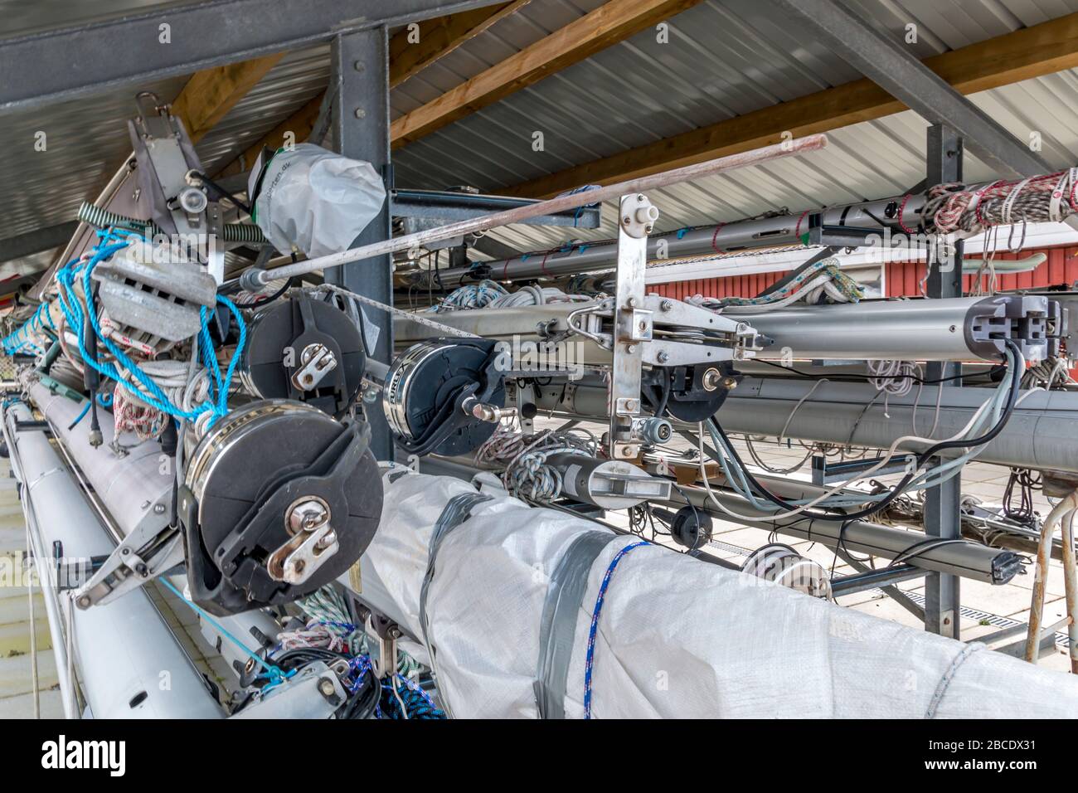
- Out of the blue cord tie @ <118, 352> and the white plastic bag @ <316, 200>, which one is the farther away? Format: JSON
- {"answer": "white plastic bag"}
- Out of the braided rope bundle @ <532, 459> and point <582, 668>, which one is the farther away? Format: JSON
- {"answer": "braided rope bundle @ <532, 459>"}
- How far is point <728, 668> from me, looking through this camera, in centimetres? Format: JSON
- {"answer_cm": 95.3}
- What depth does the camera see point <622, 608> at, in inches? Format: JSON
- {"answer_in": 41.0}
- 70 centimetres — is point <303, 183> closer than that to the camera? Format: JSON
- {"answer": false}
